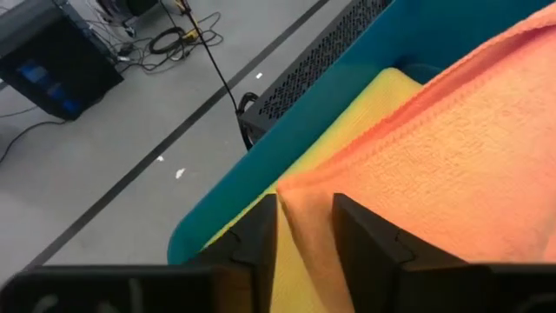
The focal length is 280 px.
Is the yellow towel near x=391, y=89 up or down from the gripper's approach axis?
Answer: Up.
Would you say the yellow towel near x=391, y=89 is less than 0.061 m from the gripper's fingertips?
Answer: No.
